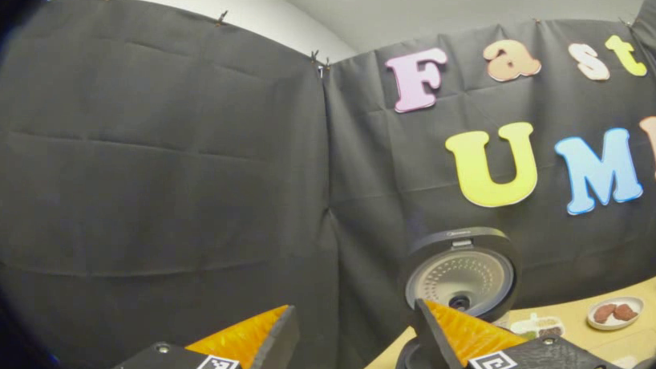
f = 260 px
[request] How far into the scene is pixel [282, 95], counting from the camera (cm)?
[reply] 115 cm.
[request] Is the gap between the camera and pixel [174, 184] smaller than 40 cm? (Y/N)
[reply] N.
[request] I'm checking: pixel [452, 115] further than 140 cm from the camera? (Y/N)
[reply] N.
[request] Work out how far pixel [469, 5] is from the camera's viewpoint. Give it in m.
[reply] Maybe 1.76 m.
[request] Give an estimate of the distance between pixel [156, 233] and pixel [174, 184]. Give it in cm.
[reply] Somewhere around 18 cm.
